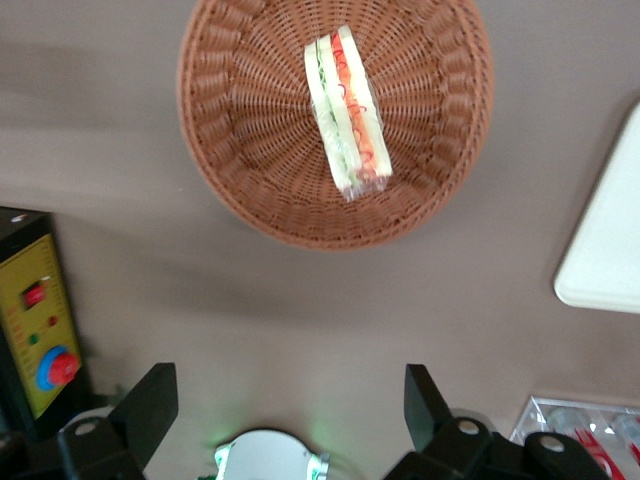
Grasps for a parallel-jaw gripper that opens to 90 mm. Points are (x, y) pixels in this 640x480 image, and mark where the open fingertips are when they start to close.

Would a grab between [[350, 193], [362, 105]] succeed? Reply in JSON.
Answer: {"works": false, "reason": "slips"}

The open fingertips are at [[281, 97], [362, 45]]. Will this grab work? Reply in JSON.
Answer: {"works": false, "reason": "off_balance"}

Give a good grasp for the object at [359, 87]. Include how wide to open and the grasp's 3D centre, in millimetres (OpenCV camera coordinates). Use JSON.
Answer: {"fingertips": [[298, 122], [395, 91]], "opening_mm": 87, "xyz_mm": [20, -120, 337]}

